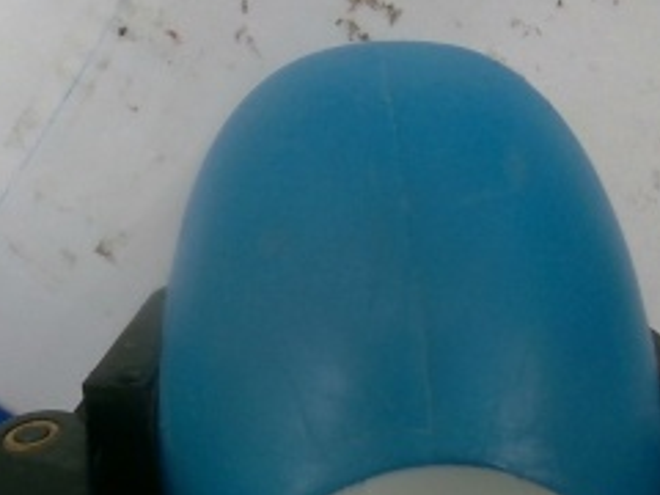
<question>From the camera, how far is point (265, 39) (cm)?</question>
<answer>20.4 cm.</answer>
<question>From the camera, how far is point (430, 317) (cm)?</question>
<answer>6.6 cm.</answer>
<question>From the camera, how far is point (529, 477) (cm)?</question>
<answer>6.0 cm.</answer>
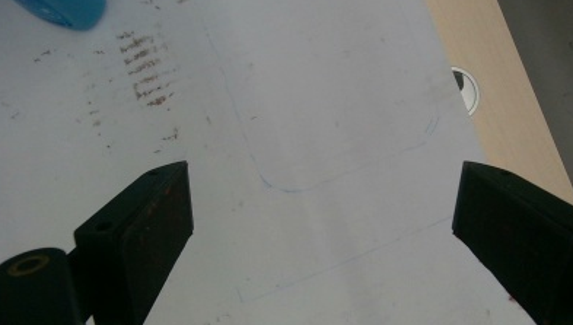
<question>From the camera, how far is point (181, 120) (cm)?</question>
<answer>28.1 cm.</answer>
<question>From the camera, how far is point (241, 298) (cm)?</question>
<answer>27.6 cm.</answer>
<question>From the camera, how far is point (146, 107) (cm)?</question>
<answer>28.0 cm.</answer>
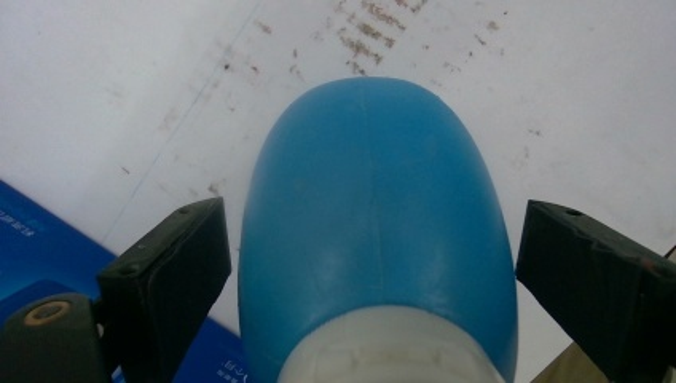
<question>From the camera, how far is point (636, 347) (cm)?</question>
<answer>6.4 cm.</answer>
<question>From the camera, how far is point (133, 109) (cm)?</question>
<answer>21.4 cm.</answer>
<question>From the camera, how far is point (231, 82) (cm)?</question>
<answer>21.0 cm.</answer>
